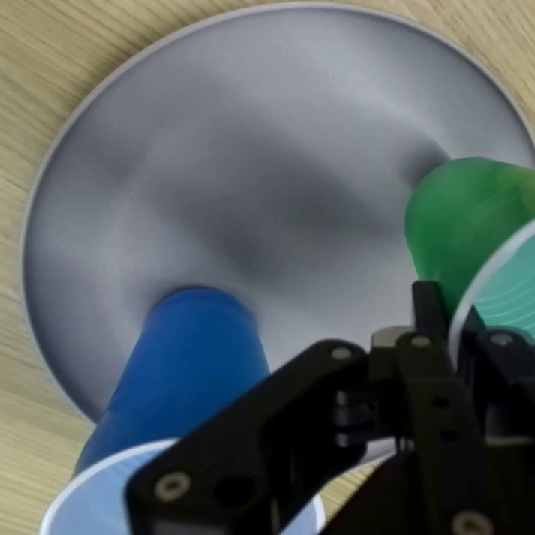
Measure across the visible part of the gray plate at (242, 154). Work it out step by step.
Real span ~ 23.7 cm
Edges: (23, 255), (522, 117)
Span in the image = sqrt((522 - 23)**2 + (255 - 117)**2) = 518 px
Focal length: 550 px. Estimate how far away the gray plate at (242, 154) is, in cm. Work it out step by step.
Depth = focal length * real span / span in the image = 550 * 23.7 / 518 = 25.2 cm
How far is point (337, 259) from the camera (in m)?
0.286
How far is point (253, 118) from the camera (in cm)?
24.6
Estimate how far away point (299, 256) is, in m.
0.281
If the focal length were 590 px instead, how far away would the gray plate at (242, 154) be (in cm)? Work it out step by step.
Depth = focal length * real span / span in the image = 590 * 23.7 / 518 = 27.0 cm
